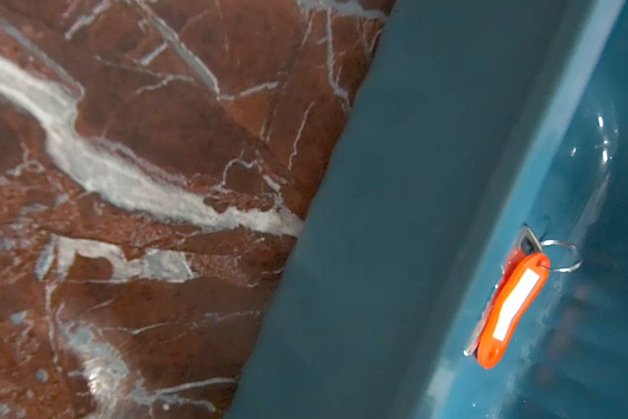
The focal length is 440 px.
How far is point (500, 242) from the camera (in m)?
0.074
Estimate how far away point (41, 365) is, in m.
0.104
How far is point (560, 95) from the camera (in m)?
0.072
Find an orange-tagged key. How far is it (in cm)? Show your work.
Position in the image: (528, 277)
Opposite edges: (478, 360), (541, 252)
Apparent size = sqrt((541 - 478)**2 + (360 - 252)**2) = 125 px
Physical size ~ 4.8 cm
Distance from the camera = focal length * physical size / apparent size = 440 * 4.8 / 125 = 16.9 cm
